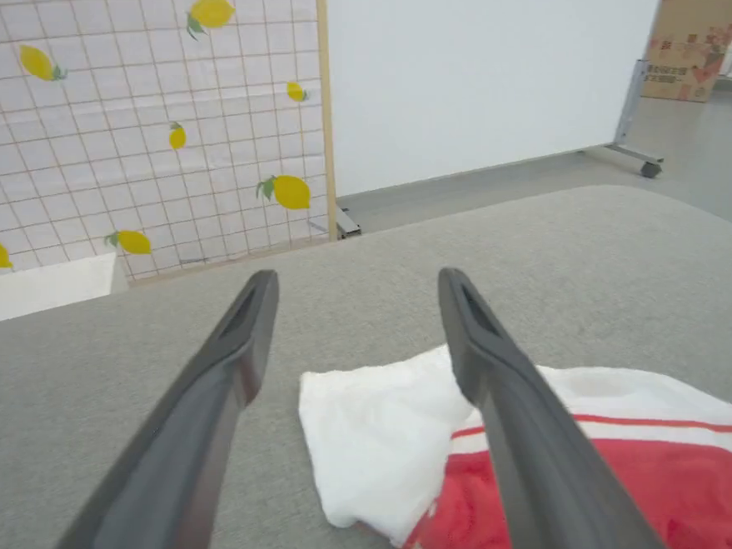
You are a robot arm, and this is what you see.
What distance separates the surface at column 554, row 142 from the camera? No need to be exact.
144 cm
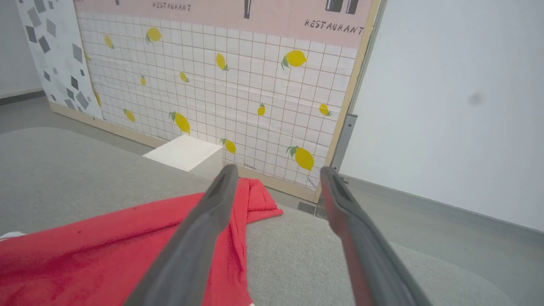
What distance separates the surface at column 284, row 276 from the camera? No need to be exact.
25 cm
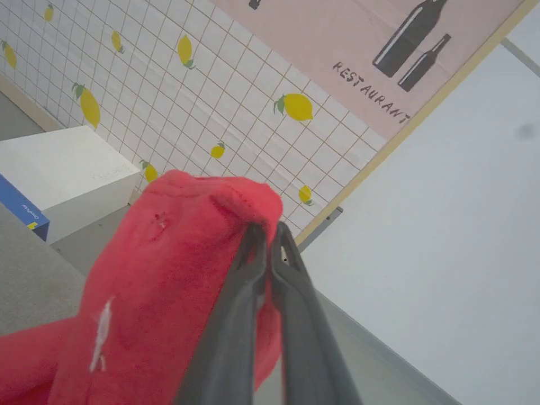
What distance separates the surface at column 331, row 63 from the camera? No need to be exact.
53 cm
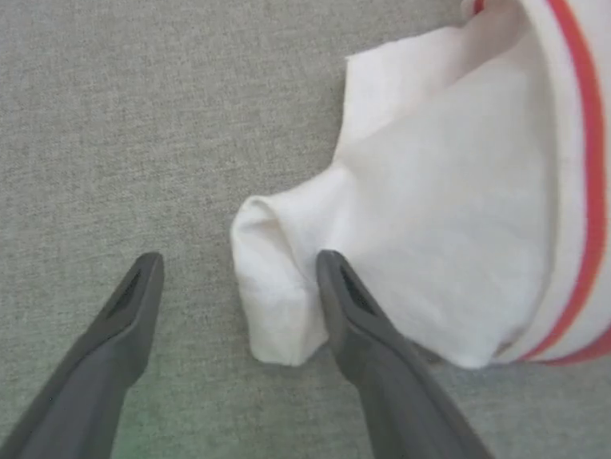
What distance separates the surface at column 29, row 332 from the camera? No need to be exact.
10 cm
